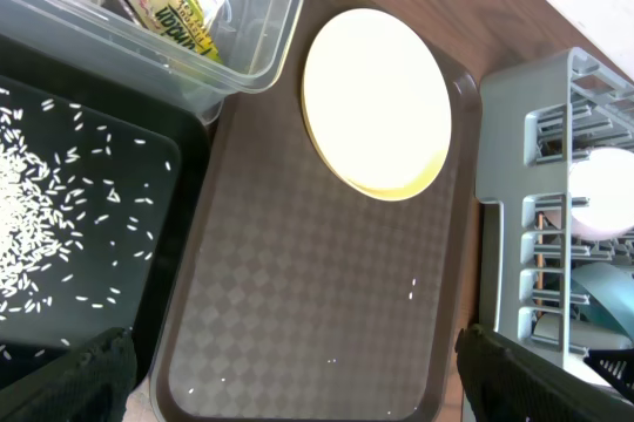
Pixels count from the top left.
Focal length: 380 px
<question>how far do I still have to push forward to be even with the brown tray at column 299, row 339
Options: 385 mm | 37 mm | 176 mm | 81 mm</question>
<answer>176 mm</answer>
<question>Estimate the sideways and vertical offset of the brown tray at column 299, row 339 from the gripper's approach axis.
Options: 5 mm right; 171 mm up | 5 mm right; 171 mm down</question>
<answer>5 mm right; 171 mm down</answer>
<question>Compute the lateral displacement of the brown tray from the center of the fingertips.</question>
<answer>5 mm right</answer>
